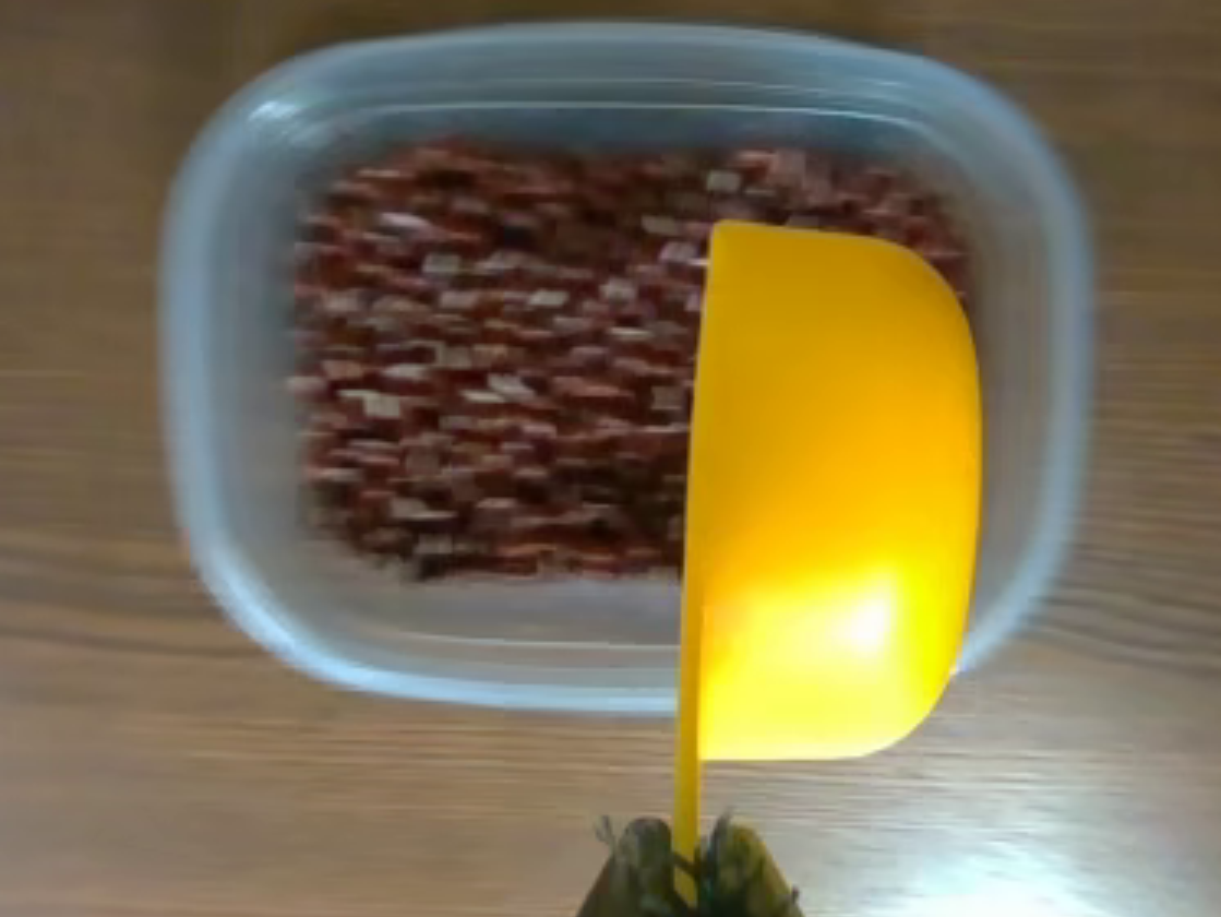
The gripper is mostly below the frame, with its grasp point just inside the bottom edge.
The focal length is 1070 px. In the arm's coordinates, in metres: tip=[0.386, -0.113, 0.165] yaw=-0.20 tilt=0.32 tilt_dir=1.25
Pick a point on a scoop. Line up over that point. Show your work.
Scoop: pixel (833, 483)
Where the gripper would land: (682, 591)
Gap right in the image ≈ 0.012 m
Gap up in the image ≈ 0.034 m
Image right, in the arm's axes = (cos(yaw), sin(yaw)) = (cos(-0.20), sin(-0.20)) = (0.980, -0.199)
Image up, in the arm's axes = (-sin(yaw), cos(yaw)) = (0.199, 0.980)
Move = gap right * image right + gap up * image up = 0.012 * (0.980, -0.199) + 0.034 * (0.199, 0.980) = (0.019, 0.031) m
Goal = tip + move = (0.386, -0.113) + (0.019, 0.031) = (0.405, -0.082) m
Distance to move = sqrt(0.019^2 + 0.031^2) = 0.036 m
Lined up before moving (within 0.02 m)? 0.036 >= 0.02, so no
